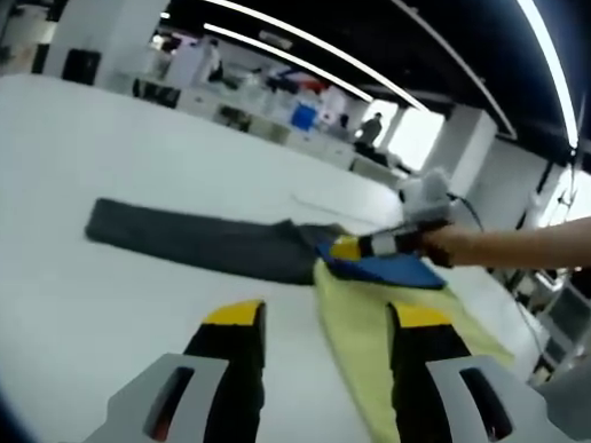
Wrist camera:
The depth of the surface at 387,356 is 241 millimetres.
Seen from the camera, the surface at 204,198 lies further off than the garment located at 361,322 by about 120 millimetres.
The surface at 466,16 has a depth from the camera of 1377 millimetres.
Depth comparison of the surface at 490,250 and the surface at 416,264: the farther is the surface at 416,264.
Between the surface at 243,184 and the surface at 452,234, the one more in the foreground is the surface at 452,234.
